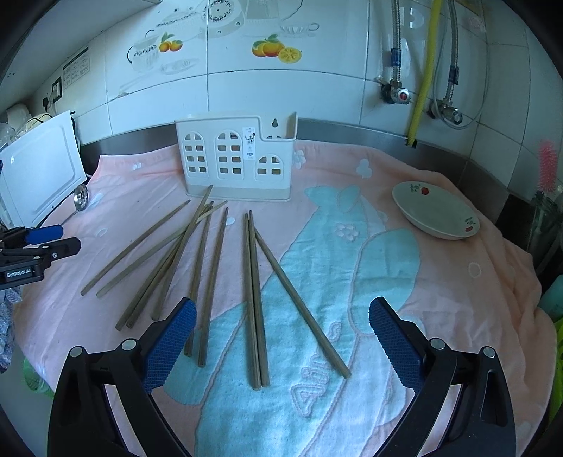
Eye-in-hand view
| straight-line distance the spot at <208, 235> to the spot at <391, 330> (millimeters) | 258 |
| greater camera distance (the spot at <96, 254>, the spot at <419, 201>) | spot at <419, 201> |
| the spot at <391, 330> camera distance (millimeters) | 79 |
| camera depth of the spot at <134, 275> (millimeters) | 224 |
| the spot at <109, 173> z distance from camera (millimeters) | 453 |
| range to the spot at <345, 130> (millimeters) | 386 |
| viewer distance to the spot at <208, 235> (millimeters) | 286 |
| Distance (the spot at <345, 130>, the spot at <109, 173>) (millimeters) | 623 |
